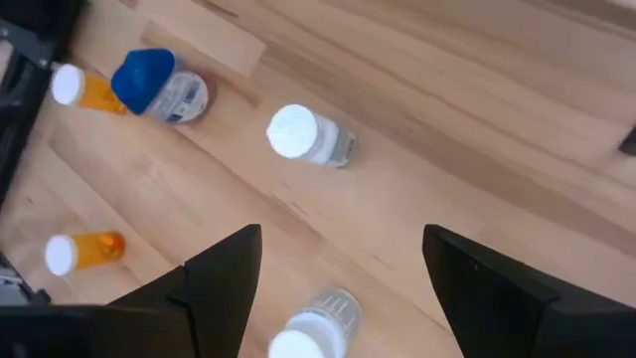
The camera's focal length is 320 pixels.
From the viewpoint of this photo, the spot at (542,154) is 0.25m away.
Measured from the camera, the spot at (601,36) is 0.24m away.
Judging by eye, the spot at (314,130) is 0.23m from the camera.
The image puts the spot at (28,30) at a depth of 0.44m.
Looking through the camera, the spot at (552,192) is about 0.25m away.
From the viewpoint of this photo, the spot at (337,44) is 0.31m away.
Seen from the camera, the spot at (325,170) lies at a depth of 0.31m.
